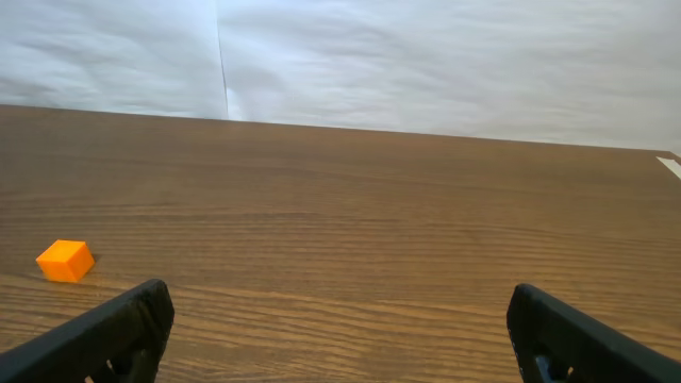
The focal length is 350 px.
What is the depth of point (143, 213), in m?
0.404
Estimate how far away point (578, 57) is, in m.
0.552
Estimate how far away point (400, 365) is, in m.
0.261
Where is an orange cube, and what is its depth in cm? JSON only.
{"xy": [65, 261], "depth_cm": 30.0}
